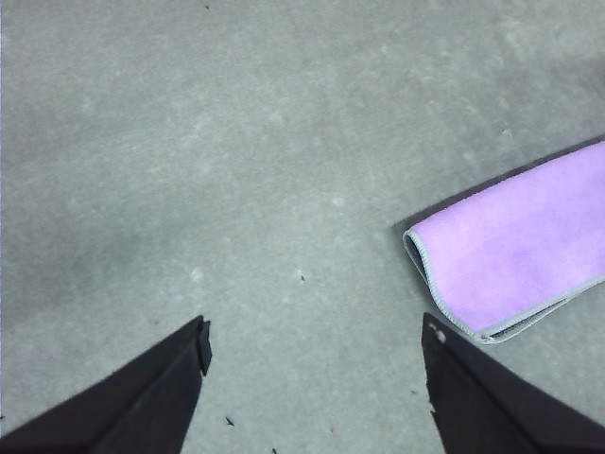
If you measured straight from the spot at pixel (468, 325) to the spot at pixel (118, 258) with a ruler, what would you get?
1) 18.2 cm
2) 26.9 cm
2
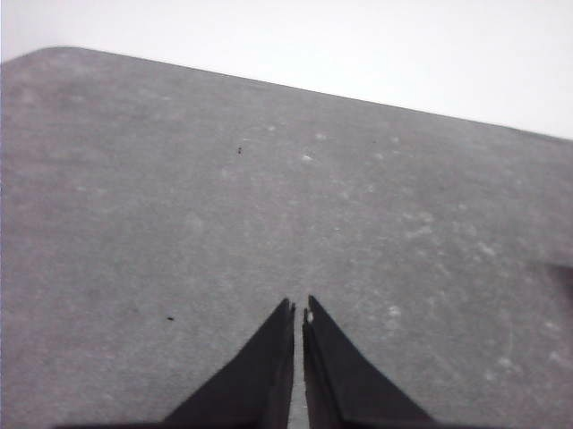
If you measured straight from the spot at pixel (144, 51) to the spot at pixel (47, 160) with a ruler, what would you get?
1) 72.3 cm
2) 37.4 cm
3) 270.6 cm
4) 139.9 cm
2
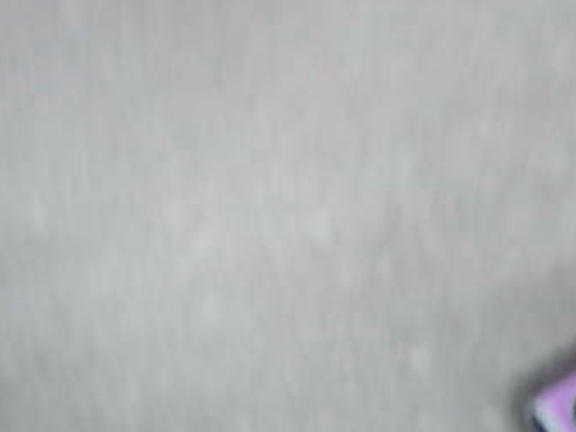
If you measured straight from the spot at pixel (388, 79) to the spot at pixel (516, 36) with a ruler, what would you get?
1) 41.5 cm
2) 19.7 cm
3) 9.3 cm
3
